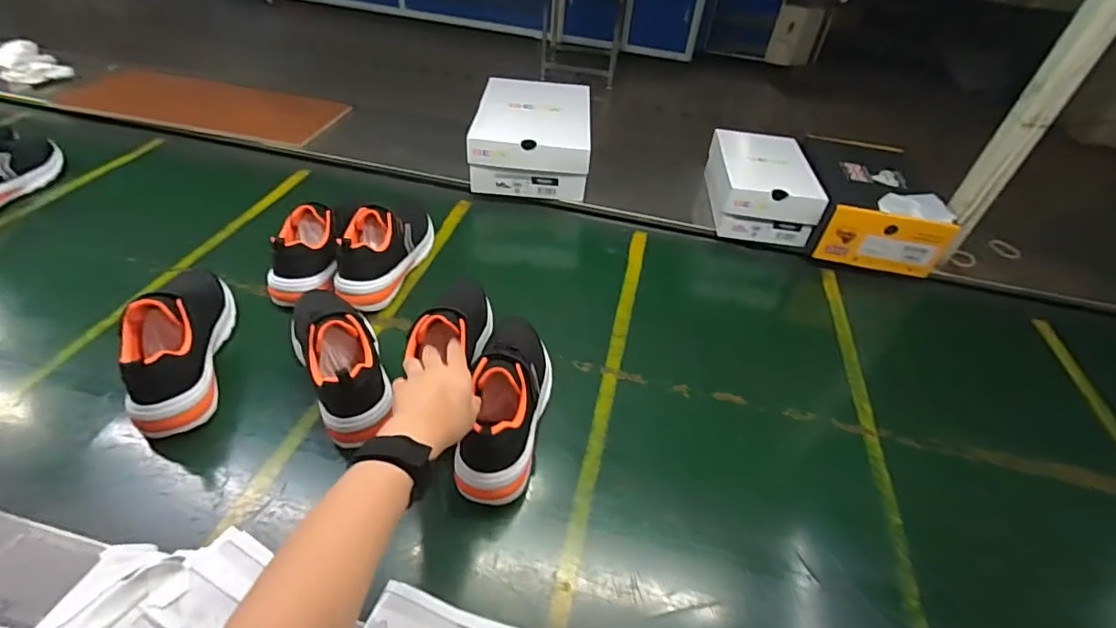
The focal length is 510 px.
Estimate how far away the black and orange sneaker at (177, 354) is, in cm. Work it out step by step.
Edges: (182, 272), (182, 433)
True span across the view ≈ 20.0 cm
Span in pixels = 433 − 272 = 161 px
Depth = focal length × true span / span in pixels = 510 × 20.0 / 161 = 63.4 cm
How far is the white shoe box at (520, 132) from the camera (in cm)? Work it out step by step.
Edges: (528, 80), (528, 198)
True span across the view ≈ 24.5 cm
Span in pixels = 198 − 80 = 118 px
Depth = focal length × true span / span in pixels = 510 × 24.5 / 118 = 105.9 cm
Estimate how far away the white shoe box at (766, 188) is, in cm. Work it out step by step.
Edges: (707, 192), (826, 193)
True span across the view ≈ 23.5 cm
Span in pixels = √((826 − 707)² + (193 − 192)²) = 119 px
Depth = focal length × true span / span in pixels = 510 × 23.5 / 119 = 100.7 cm
